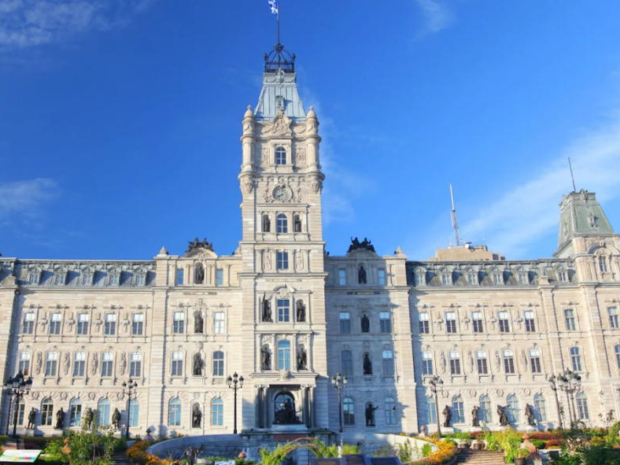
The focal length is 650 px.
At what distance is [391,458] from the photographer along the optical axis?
26.9 metres

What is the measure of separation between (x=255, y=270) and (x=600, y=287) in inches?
1254

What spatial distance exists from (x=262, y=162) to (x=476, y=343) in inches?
1009

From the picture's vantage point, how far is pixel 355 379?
57.1 meters

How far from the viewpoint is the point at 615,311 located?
6090cm

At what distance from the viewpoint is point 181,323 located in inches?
2257

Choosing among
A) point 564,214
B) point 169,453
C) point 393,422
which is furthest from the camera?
point 564,214

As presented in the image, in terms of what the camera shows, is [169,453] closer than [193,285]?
Yes

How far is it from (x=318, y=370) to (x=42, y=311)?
25.4 m

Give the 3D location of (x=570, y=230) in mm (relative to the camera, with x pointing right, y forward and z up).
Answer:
(25263, 64824, 234)

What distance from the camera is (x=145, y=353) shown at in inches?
2231

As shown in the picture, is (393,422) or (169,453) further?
(393,422)

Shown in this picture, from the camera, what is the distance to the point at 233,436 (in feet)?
147

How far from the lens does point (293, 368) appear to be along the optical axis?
176 feet

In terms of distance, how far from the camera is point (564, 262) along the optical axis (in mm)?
63511

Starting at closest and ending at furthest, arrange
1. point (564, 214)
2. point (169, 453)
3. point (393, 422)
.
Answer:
point (169, 453) < point (393, 422) < point (564, 214)

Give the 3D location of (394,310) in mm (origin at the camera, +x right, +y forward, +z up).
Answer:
(7663, 59619, -7085)

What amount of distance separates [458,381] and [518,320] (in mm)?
8344

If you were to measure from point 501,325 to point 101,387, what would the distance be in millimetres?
36375

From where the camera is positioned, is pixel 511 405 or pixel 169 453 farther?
pixel 511 405

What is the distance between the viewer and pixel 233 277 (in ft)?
195

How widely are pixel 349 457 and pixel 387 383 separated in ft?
102

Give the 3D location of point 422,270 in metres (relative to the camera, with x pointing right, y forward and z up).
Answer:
(10.62, 61.99, -3.56)
